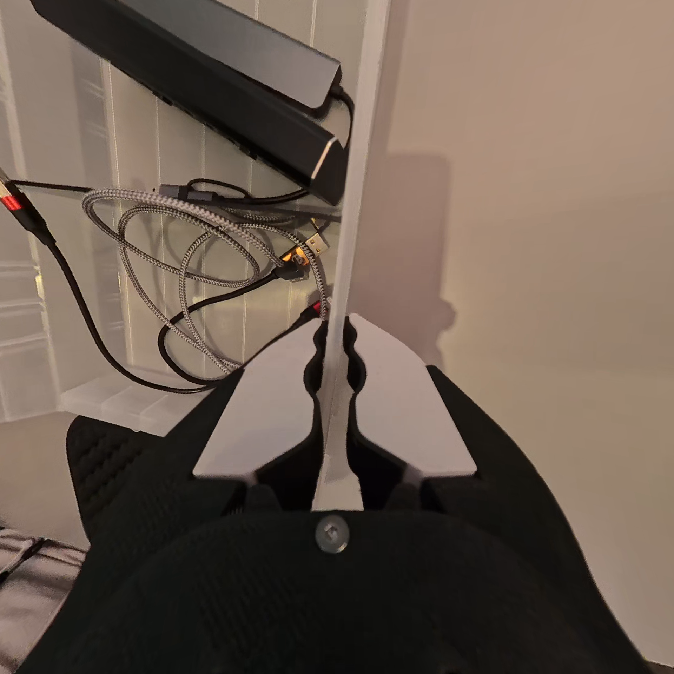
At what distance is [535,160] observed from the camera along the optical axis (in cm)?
15.5

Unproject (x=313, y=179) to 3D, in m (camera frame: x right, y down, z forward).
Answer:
(-0.011, -0.070, 0.126)

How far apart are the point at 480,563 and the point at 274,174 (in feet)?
0.678

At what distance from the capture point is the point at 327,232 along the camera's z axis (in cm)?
17.7

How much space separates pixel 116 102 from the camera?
0.192m

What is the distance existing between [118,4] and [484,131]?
0.600 feet

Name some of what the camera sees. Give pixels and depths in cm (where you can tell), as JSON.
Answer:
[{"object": "gold plug", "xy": [318, 244], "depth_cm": 17.5}, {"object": "clear bin", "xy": [355, 182]}]

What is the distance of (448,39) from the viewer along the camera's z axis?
0.150 meters

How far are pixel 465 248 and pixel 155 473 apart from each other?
18.3 cm

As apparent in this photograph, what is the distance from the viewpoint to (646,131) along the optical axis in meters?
0.143

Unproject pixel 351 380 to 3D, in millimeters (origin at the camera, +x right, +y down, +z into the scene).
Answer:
(5, 17, 107)

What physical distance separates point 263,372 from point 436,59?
18.9cm

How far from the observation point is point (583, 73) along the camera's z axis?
143 millimetres

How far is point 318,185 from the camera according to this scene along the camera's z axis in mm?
131

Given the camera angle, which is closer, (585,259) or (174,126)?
(585,259)

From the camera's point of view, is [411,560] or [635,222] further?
[635,222]

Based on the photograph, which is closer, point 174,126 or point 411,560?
point 411,560

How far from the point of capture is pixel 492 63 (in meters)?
0.149
